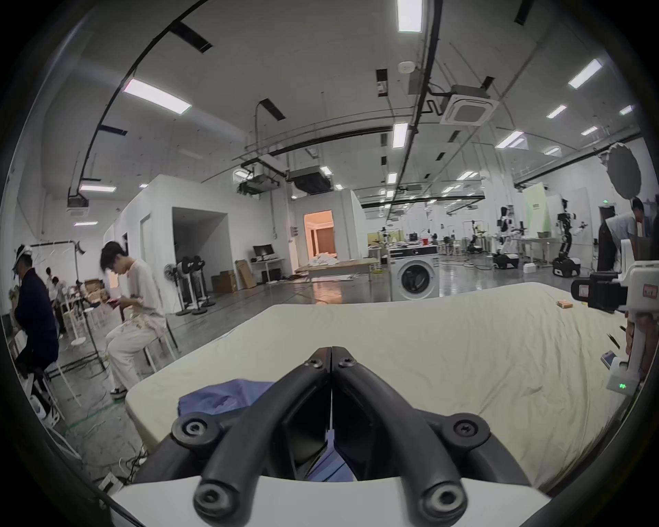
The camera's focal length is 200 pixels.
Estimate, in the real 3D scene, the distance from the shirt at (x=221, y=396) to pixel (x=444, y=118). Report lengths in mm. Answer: 4765
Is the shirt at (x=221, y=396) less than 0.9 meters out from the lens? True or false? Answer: True.
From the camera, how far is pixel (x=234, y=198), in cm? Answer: 547.8
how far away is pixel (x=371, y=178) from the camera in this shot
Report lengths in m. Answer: 9.141
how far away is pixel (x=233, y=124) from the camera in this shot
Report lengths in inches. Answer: 186.6
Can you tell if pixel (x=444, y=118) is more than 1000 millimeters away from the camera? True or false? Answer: True.
